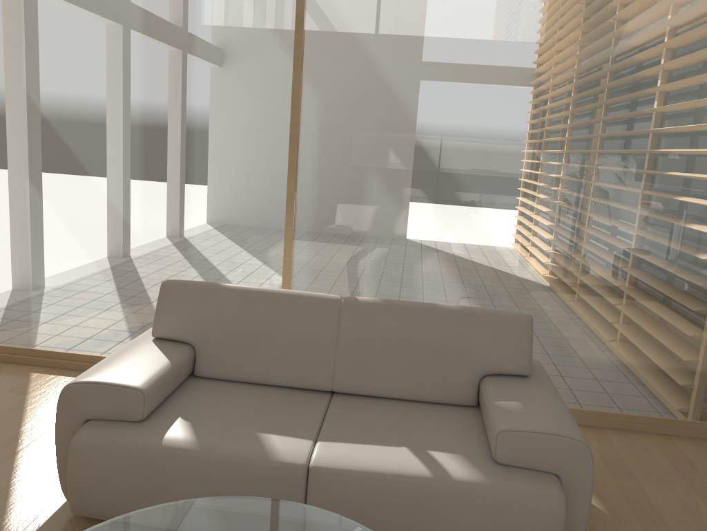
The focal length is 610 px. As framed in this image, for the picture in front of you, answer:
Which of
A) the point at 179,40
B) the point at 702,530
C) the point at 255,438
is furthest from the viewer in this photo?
the point at 179,40

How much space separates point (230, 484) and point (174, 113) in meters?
2.27

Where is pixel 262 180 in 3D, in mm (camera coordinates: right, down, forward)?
(-538, -506, 3631)

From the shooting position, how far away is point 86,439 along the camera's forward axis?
230 cm

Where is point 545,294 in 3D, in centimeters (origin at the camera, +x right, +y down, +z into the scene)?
(112, 17, 355)

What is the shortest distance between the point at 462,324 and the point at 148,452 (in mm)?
1427

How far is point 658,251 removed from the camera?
3446 millimetres

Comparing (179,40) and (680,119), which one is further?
(179,40)

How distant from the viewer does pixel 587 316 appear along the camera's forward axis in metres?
3.55

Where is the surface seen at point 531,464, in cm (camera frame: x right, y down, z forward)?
(66, 73, 225)

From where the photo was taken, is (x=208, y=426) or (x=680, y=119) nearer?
(x=208, y=426)

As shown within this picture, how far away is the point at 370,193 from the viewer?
3.55 meters

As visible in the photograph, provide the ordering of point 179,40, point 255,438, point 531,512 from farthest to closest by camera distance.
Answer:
point 179,40 → point 255,438 → point 531,512

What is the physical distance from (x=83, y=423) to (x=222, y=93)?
6.59ft

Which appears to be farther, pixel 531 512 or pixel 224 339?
pixel 224 339

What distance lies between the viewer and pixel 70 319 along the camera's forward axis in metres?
3.93

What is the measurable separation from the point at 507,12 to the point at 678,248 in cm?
161

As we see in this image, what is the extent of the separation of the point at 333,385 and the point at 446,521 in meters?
0.83

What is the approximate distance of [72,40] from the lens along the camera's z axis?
360 cm

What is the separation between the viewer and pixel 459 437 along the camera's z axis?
8.06 feet

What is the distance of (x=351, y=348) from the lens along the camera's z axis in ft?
9.17

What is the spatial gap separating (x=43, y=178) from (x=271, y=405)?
2.24 metres

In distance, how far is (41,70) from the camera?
3650 mm
